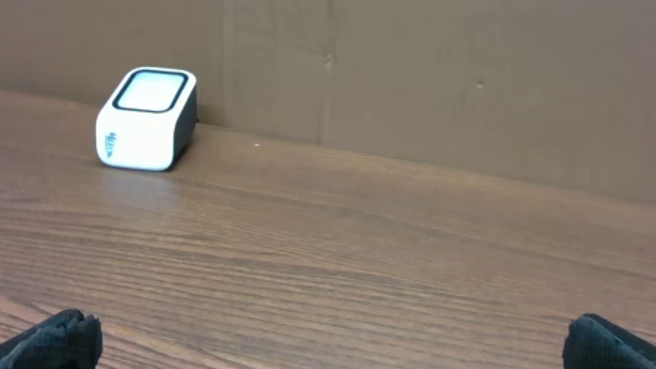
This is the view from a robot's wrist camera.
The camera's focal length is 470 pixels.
Could you estimate how far the spot at pixel 35,137 is from the camera in inches? Digits only.
24.1

I'd like the distance from the camera to the spot at pixel 331,85. (Unit: inches) Digits only.
24.7

Judging from the image, how far is the spot at pixel 331,85 from the spot at pixel 553,320 in inches? Digits only.
15.3

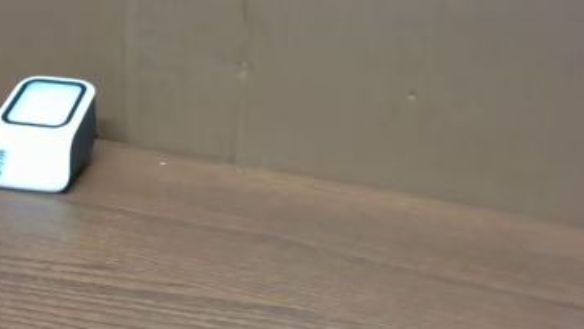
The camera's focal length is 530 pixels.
Could you estimate how far the spot at pixel 65,147 is from the camera in inches? Digits only.
20.4

I'd like the distance from the camera to the spot at pixel 532,17. (Unit: inches) Digits only.
21.7

Judging from the image, how far is the spot at pixel 368,266 from the spot at pixel 101,25 in inches? Digits only.
16.8

